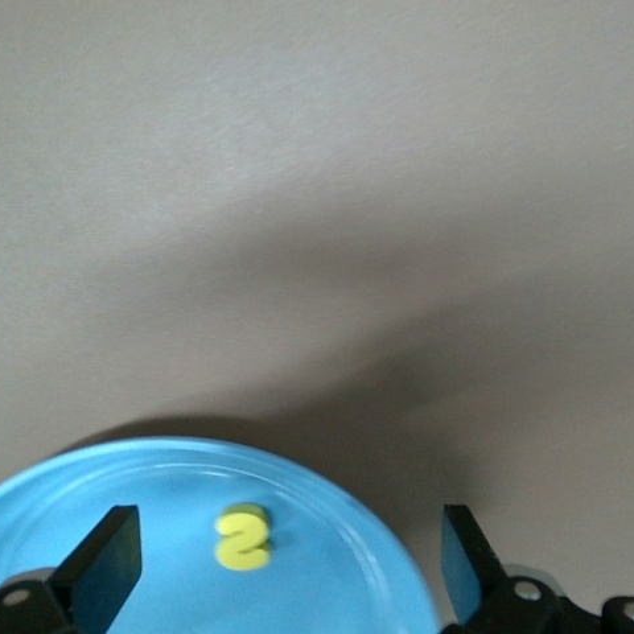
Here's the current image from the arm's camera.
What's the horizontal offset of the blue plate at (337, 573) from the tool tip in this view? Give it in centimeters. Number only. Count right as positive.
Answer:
+1.5
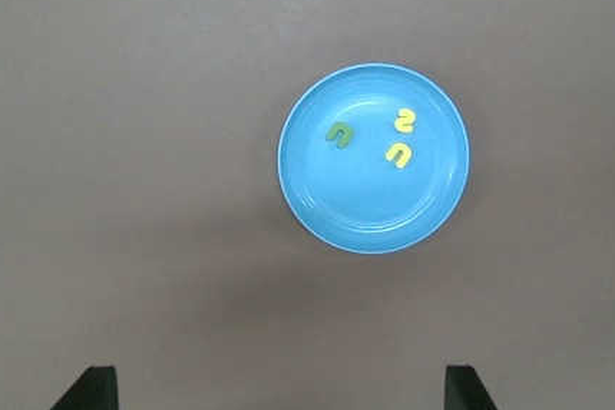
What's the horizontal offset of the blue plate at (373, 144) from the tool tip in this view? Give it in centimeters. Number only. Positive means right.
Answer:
+6.7
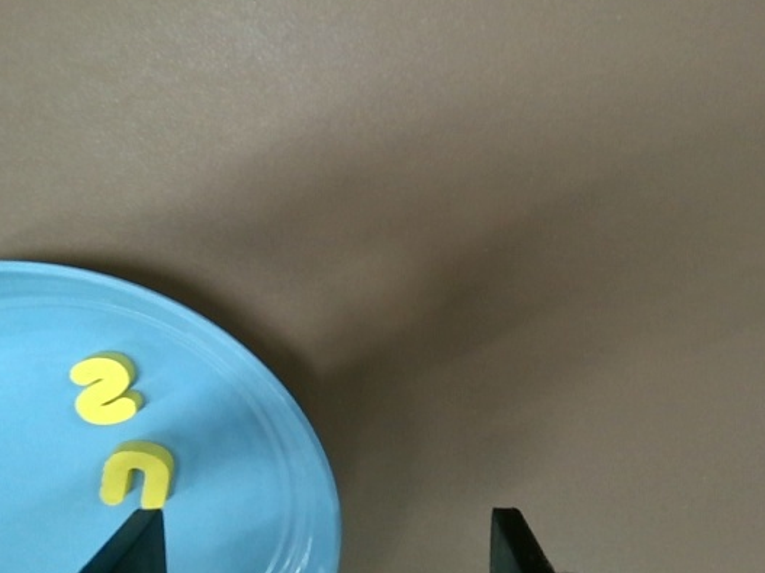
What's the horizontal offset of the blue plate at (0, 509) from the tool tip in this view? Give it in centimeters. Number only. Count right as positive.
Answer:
-12.5
